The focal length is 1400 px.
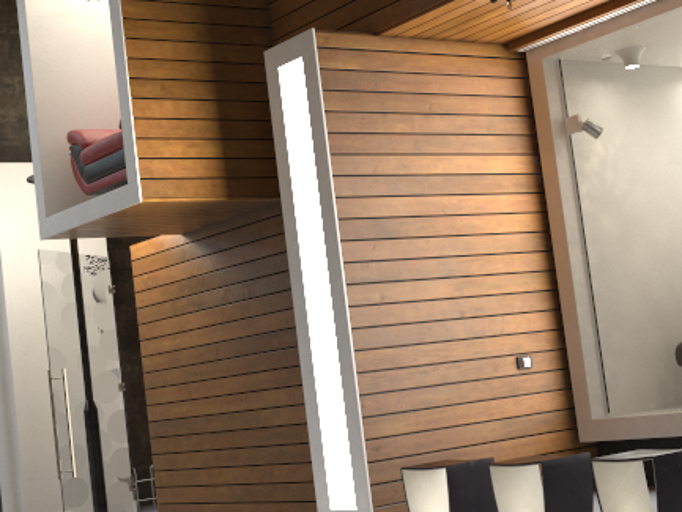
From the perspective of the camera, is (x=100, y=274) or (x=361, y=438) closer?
(x=361, y=438)

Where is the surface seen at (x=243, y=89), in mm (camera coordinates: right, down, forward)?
(-673, -1153, 9635)

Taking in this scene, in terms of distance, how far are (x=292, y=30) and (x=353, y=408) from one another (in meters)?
2.79

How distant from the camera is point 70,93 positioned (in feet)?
34.4

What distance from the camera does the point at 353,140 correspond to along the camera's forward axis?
340 inches

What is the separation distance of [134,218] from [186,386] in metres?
1.82

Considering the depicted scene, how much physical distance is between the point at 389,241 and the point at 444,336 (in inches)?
27.8

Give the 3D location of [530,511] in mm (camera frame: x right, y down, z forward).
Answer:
(999, 1347, 7362)

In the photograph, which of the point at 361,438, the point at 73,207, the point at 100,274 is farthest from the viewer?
the point at 100,274

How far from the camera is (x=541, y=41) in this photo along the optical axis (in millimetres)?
9256

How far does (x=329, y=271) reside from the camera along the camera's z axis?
8522 mm

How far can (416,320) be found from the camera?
8705 millimetres

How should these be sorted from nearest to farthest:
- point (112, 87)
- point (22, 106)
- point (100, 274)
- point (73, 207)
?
point (73, 207) → point (112, 87) → point (100, 274) → point (22, 106)

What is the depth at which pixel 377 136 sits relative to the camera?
28.7ft

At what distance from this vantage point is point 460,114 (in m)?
9.18

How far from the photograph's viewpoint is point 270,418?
33.0 feet

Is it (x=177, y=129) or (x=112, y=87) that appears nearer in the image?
(x=177, y=129)

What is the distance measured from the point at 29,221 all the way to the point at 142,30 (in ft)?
12.2

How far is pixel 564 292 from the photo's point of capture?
935 cm

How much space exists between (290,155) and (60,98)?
246cm

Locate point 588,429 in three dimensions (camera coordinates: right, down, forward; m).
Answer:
(1.64, 1.15, 9.23)

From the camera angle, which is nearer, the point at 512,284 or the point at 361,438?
the point at 361,438

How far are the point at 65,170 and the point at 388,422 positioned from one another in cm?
344
